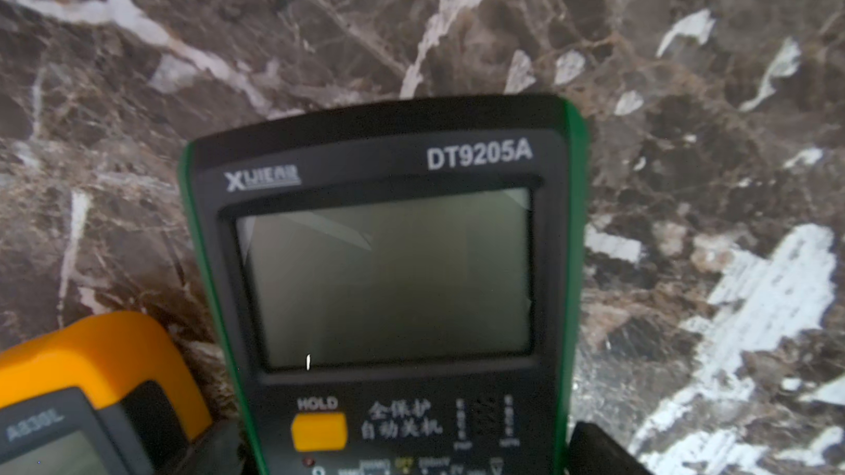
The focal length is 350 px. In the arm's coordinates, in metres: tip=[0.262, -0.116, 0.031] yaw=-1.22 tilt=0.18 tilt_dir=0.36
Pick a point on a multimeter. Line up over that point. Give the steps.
Multimeter: at (386, 225)
Going straight down, the gripper lands at: (401, 441)
Offset right in the image ≈ -0.003 m
Offset up in the image ≈ 0.058 m
Image right, in the arm's axes = (cos(yaw), sin(yaw)) = (cos(-1.22), sin(-1.22)) = (0.344, -0.939)
Image up, in the arm's axes = (-sin(yaw), cos(yaw)) = (0.939, 0.344)
Move = offset right · image right + offset up · image up = -0.003 · (0.344, -0.939) + 0.058 · (0.939, 0.344) = (0.053, 0.023) m
Goal = tip + move = (0.262, -0.116) + (0.053, 0.023) = (0.315, -0.093) m
Length of the move = √(0.053² + 0.023²) = 0.058 m
Lined up before moving (within 0.02 m)? 0.058 ≥ 0.02, so no
